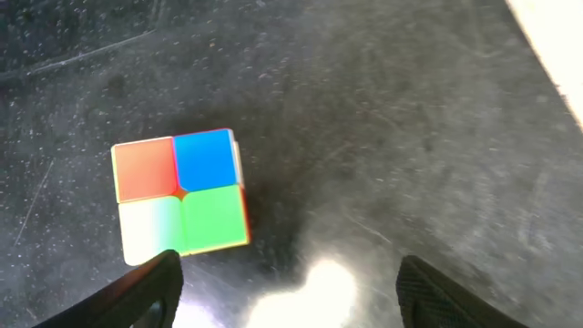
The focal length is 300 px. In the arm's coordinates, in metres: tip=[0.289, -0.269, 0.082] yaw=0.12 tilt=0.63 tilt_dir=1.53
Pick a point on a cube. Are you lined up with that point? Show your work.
Cube: at (180, 195)
Going straight down, the gripper lands at: (275, 234)
Offset right in the picture ≈ -0.045 m
Offset up in the picture ≈ 0.021 m
Picture right, in the arm's axes = (cos(yaw), sin(yaw)) = (cos(0.12), sin(0.12)) = (0.993, 0.120)
Picture up, in the arm's axes = (-sin(yaw), cos(yaw)) = (-0.120, 0.993)
Move = offset right × picture right + offset up × picture up = -0.045 × (0.993, 0.120) + 0.021 × (-0.120, 0.993) = (-0.047, 0.015) m
Target = tip + move = (0.289, -0.269) + (-0.047, 0.015) = (0.242, -0.254) m
Length of the move = √((-0.047)² + 0.015²) = 0.049 m
Lined up (within 0.02 m)? 0.049 ≥ 0.02, so no
